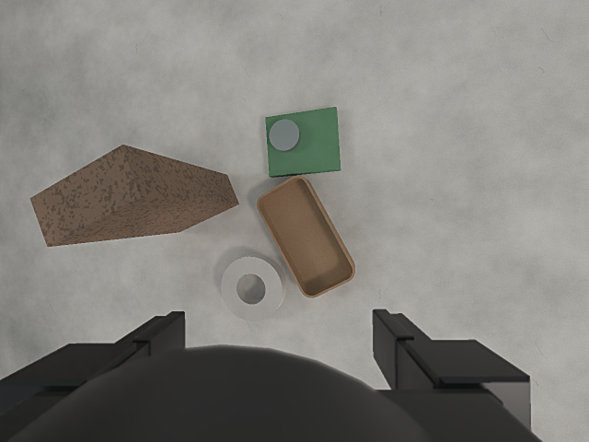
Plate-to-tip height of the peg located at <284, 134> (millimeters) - 9 mm
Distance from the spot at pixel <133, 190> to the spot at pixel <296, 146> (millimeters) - 161 mm
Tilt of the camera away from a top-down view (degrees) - 13 deg
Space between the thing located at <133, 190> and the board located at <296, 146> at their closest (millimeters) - 46 mm
